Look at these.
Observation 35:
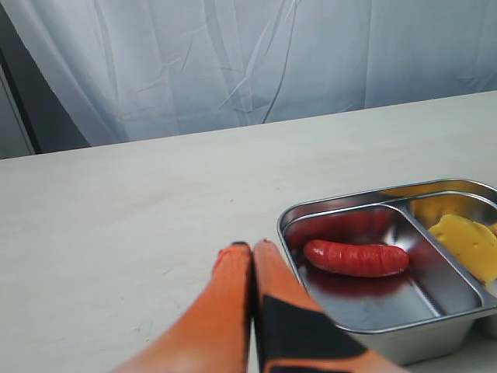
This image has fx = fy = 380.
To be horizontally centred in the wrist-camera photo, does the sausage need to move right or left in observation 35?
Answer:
left
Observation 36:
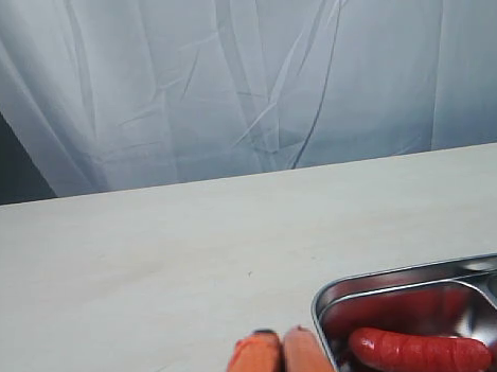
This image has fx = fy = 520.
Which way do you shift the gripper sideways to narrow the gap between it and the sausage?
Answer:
right
